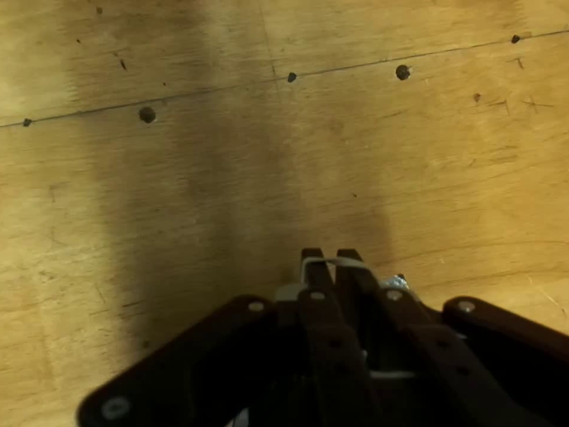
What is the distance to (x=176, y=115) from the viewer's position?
24.8cm

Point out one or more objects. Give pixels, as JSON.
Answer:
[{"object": "pale rubber band", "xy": [347, 261]}]

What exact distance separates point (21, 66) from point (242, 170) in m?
0.14

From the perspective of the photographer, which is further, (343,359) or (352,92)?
(352,92)

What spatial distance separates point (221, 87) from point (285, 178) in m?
0.07

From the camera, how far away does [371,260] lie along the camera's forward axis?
0.26 m

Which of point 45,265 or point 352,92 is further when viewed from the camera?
point 352,92

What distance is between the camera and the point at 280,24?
0.26m

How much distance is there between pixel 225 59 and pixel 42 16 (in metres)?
0.11

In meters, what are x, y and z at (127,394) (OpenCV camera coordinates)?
(-0.032, 0.036, 0.085)

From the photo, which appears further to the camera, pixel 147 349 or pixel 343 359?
pixel 147 349

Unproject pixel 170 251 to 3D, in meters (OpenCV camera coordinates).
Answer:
(-0.065, 0.022, 0.244)

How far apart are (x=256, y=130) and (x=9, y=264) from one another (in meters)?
0.16

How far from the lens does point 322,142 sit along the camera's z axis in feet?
0.85

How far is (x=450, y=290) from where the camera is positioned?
0.866ft

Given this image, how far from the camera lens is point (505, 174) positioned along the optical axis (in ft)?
0.89

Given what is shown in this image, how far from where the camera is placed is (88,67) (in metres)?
0.24

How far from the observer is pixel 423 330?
10.5 cm
